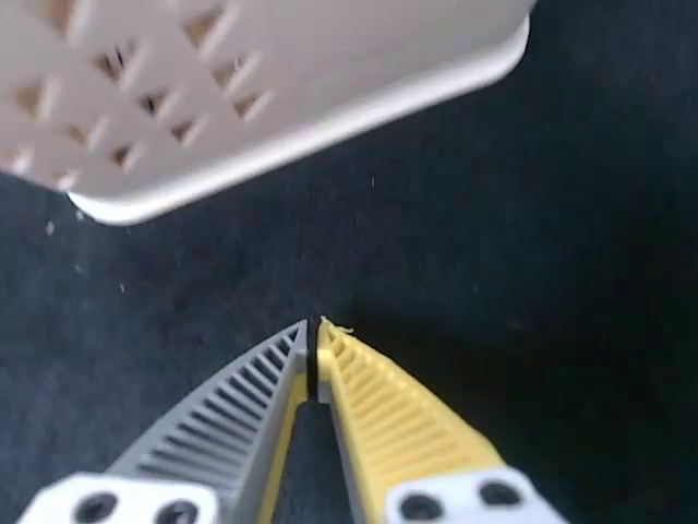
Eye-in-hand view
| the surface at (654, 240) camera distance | 13.9 centimetres |
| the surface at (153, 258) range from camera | 14.4 centimetres |
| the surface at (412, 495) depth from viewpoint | 7.3 centimetres |
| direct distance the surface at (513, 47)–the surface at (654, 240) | 6.8 centimetres |
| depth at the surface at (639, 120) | 14.4 centimetres |
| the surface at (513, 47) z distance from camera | 14.5 centimetres |
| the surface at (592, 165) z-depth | 14.3 centimetres |
